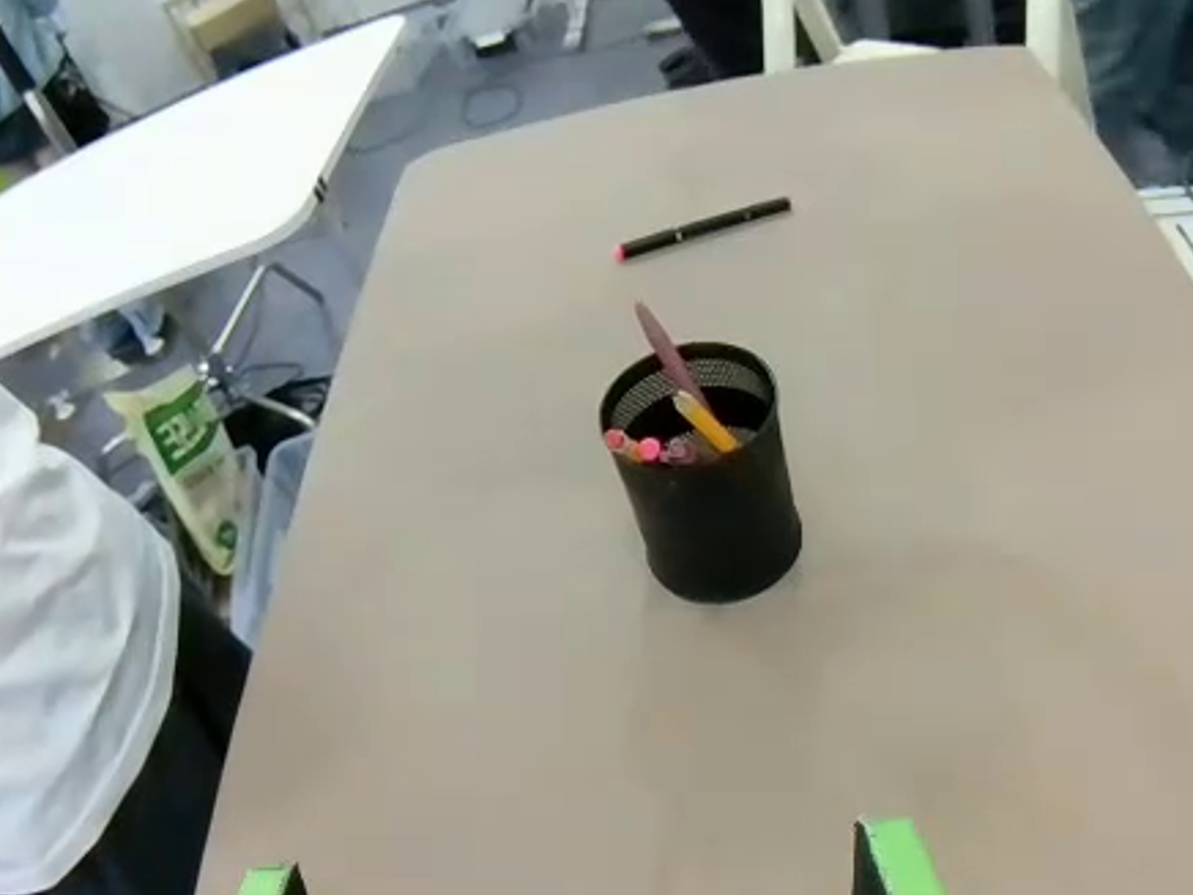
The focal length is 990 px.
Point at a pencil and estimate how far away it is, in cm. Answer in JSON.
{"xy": [688, 406], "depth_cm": 40.3}
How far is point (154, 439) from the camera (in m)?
1.797
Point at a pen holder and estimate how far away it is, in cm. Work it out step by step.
Pixel: (718, 518)
Opposite edges: (629, 501), (782, 448)
Size in the image = sqrt((782 - 629)**2 + (501 - 448)**2) = 162 px
Real size ~ 7.2 cm
Depth = focal length * real size / size in the image = 990 * 7.2 / 162 = 44.0 cm
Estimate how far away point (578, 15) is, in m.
3.197
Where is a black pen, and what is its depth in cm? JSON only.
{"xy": [658, 242], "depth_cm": 68.3}
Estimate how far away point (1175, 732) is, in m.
0.377
